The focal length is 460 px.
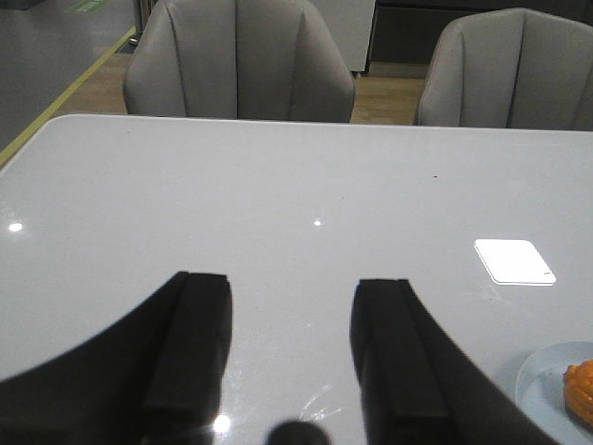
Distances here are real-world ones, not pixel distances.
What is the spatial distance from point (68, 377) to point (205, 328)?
1.02 inches

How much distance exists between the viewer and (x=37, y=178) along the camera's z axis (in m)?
0.635

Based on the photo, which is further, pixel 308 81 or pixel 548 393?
pixel 308 81

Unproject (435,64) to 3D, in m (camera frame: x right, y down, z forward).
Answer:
(0.292, -0.333, 0.958)

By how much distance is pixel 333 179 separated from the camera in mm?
680

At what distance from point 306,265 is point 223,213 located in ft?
0.465

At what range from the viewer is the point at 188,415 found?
2.87 inches

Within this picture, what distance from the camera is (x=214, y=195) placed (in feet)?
2.060

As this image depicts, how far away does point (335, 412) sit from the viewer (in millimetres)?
383

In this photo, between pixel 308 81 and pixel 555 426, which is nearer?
pixel 555 426

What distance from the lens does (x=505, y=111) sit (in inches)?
40.66

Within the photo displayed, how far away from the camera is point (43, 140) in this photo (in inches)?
28.35

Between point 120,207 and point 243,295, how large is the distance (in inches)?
8.86

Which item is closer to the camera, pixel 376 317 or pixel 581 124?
pixel 376 317

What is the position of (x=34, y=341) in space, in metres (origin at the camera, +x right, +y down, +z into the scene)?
(-0.235, 0.106, 0.421)

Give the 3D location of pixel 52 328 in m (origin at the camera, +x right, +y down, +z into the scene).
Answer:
(-0.225, 0.098, 0.434)

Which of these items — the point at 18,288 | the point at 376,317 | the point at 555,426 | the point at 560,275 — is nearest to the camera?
the point at 376,317

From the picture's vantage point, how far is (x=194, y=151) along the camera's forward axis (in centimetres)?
72.3

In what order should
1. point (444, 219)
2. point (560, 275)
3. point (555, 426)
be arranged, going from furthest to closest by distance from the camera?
point (444, 219) > point (560, 275) > point (555, 426)

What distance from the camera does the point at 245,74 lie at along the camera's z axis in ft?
3.508

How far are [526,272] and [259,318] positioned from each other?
0.315 metres

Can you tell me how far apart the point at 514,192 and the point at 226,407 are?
52.0cm

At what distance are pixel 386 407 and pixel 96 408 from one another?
0.044m
